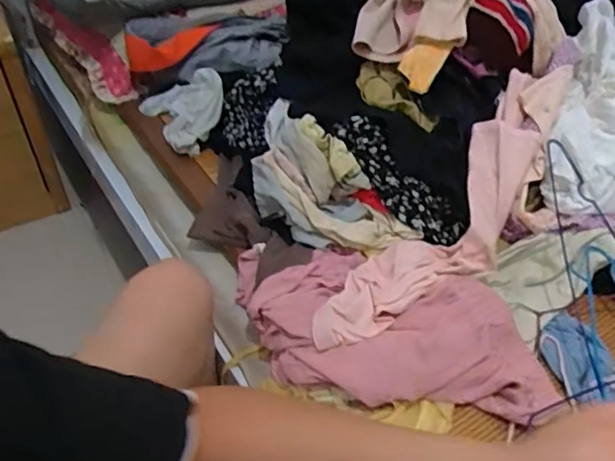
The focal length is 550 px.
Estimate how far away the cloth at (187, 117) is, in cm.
101.4
